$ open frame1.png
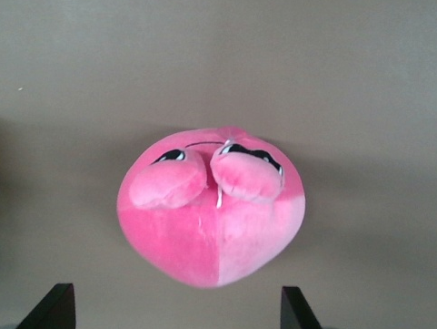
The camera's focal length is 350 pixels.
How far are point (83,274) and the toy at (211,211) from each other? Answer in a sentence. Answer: The actual distance between point (83,274) and the toy at (211,211) is close to 26.9 centimetres.
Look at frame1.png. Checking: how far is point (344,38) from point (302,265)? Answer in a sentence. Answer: The direct distance between point (344,38) and point (302,265) works out to 26.4 centimetres.
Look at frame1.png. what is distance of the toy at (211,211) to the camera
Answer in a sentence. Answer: The toy at (211,211) sits 28.1 centimetres from the camera.
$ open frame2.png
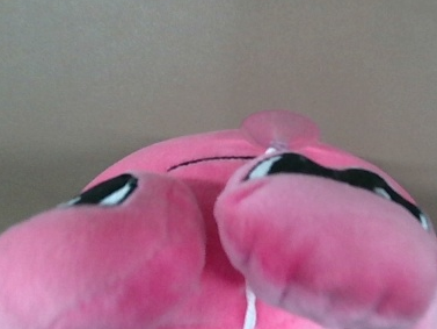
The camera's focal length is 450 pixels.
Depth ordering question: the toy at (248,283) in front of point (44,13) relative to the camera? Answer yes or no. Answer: yes
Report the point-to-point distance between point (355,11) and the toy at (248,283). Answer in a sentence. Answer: The Euclidean distance from point (355,11) to the toy at (248,283) measures 18.1 centimetres.
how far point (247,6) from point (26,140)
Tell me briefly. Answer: Straight-line distance, point (247,6) to point (26,140): 15.2 centimetres.
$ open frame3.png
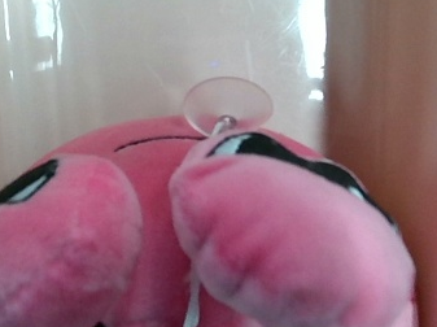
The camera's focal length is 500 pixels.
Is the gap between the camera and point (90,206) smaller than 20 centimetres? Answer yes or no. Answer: yes
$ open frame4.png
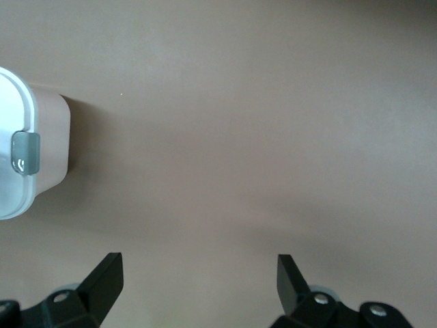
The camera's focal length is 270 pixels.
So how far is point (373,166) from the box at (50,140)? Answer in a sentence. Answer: distance from point (373,166) to the box at (50,140) is roughly 60.3 centimetres
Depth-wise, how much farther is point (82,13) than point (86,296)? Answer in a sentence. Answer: The front-to-back separation from point (86,296) back to point (82,13) is 38.3 centimetres.
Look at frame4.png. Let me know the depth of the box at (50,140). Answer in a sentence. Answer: Along the camera's viewing axis, the box at (50,140) is 44.8 centimetres out.
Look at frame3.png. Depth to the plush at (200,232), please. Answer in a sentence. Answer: In camera coordinates, the plush at (200,232) has a depth of 11.8 centimetres.
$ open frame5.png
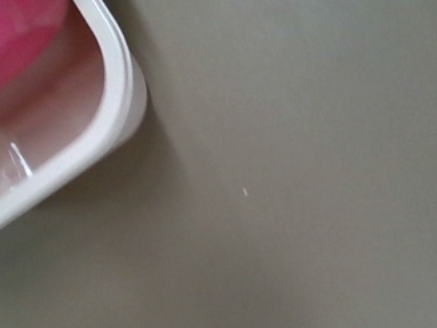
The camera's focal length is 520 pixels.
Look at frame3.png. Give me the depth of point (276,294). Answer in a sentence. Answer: Point (276,294) appears at a camera distance of 11.1 centimetres.
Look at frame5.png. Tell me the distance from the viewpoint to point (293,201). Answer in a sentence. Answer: From the look of it, point (293,201) is 43.3 centimetres from the camera.
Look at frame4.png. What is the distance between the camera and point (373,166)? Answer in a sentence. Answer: The camera sees point (373,166) at a depth of 52.3 centimetres.
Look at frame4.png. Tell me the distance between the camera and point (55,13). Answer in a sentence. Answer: From where the picture was taken, point (55,13) is about 49.8 centimetres away.
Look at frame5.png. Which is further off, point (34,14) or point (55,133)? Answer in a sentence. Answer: Out of point (34,14) and point (55,133), the one further from the camera is point (55,133).
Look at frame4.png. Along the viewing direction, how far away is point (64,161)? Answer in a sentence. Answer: Looking through the camera, point (64,161) is about 52.4 centimetres away.
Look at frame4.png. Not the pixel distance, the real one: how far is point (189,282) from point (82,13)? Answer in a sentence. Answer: The vector from point (189,282) to point (82,13) has a length of 59.0 centimetres.
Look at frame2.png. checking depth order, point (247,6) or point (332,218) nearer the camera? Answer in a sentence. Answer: Comparing point (247,6) and point (332,218), the smaller distance from the camera belongs to point (332,218).
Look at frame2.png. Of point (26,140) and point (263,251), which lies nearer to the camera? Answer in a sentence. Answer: Of point (263,251) and point (26,140), the one nearer the lens is point (263,251).
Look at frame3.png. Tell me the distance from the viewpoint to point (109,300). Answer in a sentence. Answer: In camera coordinates, point (109,300) has a depth of 11.7 centimetres.
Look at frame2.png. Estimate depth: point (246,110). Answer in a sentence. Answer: The picture puts point (246,110) at a depth of 25.6 centimetres.
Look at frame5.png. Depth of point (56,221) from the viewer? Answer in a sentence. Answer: Seen from the camera, point (56,221) lies at a depth of 46.1 centimetres.
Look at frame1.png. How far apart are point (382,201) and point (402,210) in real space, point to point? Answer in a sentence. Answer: The actual distance between point (382,201) and point (402,210) is close to 2.7 centimetres.
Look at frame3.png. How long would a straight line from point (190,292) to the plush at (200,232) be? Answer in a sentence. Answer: The distance separating point (190,292) and the plush at (200,232) is roughly 2.3 centimetres.
